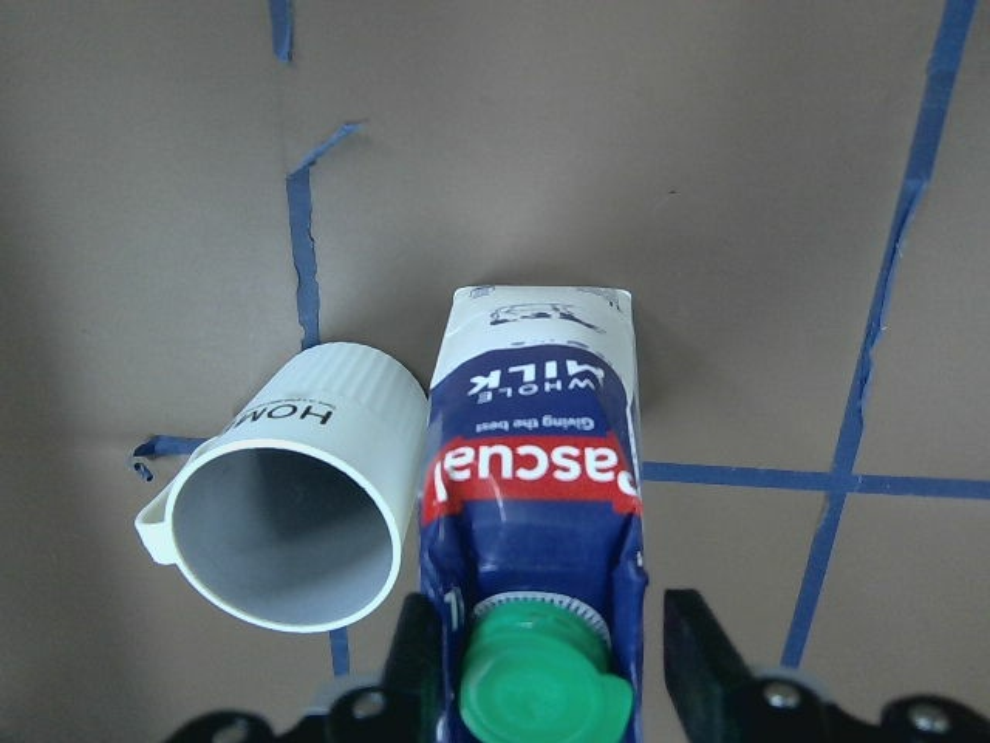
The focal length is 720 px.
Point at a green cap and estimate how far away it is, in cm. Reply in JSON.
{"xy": [537, 684], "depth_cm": 13.4}
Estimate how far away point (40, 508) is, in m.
0.37
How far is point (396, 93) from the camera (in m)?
0.28
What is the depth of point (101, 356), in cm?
33.3
